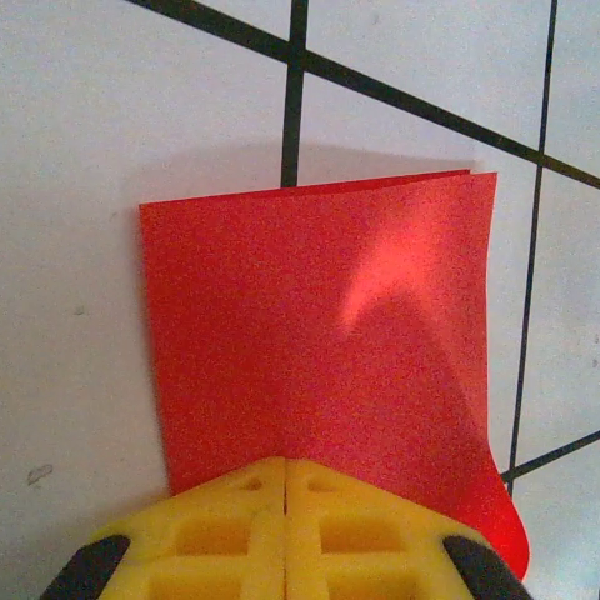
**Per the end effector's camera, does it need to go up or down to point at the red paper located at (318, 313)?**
up

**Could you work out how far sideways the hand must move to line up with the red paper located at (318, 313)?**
right 7 mm

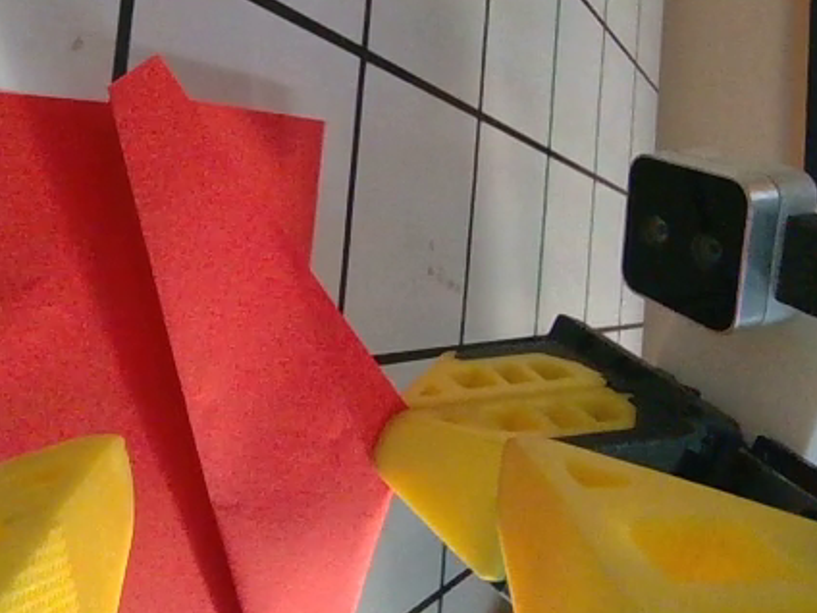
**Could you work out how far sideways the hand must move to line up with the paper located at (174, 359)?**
left 29 mm

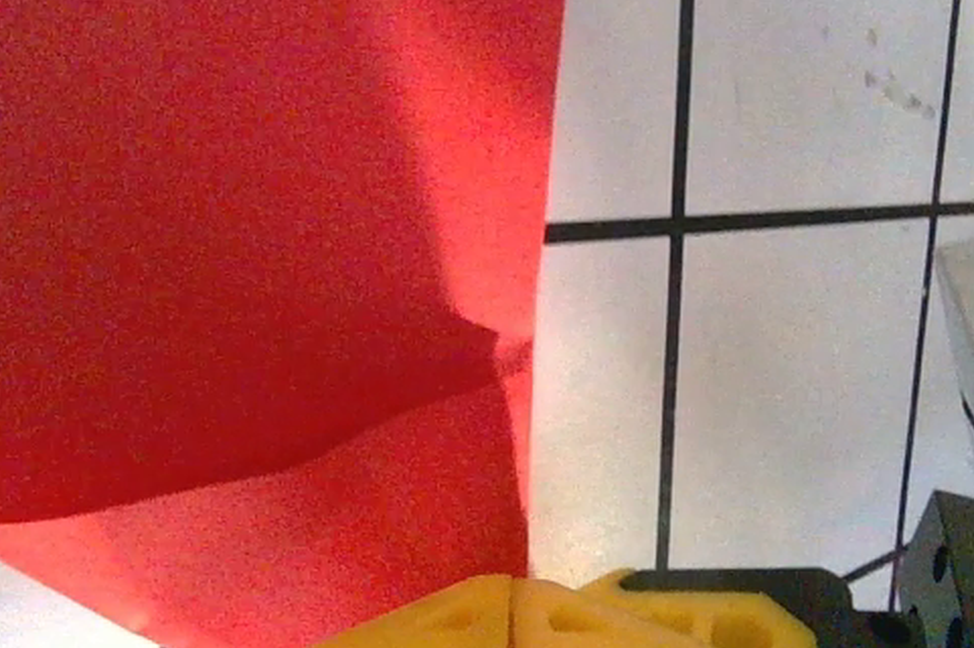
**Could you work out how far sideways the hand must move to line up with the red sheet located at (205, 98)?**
left 39 mm

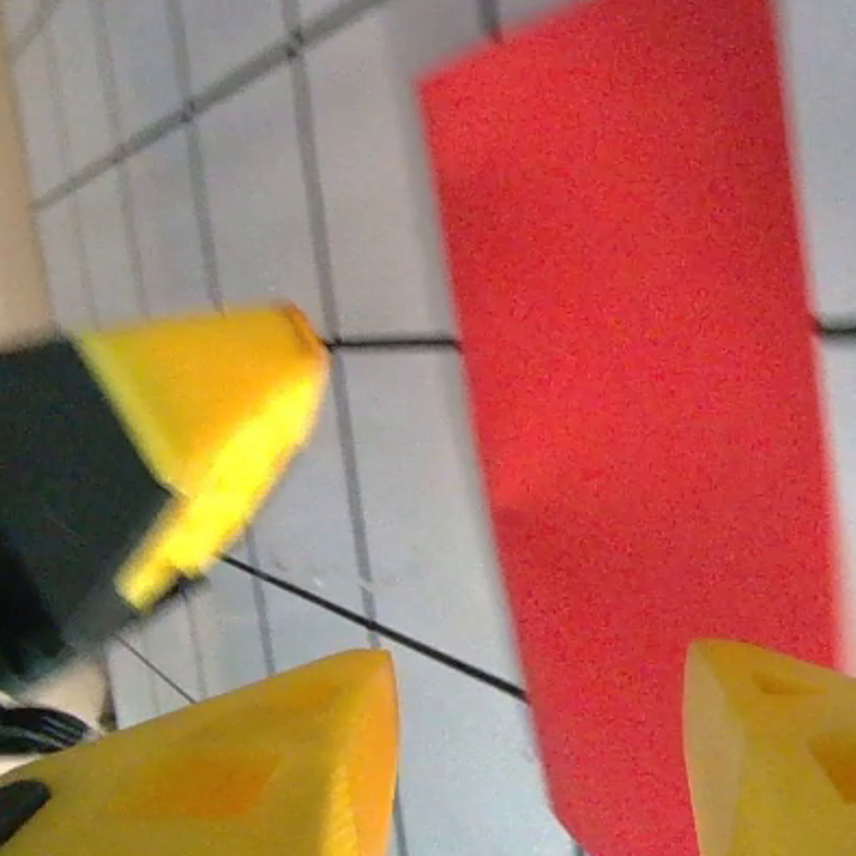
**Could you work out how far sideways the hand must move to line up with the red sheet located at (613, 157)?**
right 18 mm

